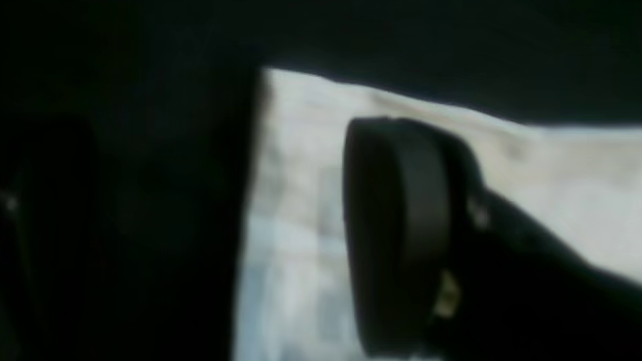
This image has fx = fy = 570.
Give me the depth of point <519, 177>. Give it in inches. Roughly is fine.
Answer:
7 in
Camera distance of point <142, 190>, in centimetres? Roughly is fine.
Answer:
14 cm
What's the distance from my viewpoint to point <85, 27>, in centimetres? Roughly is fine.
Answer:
14 cm
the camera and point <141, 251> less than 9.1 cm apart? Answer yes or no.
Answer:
no
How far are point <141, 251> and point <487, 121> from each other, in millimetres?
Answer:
101 mm
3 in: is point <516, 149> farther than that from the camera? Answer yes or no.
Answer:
yes
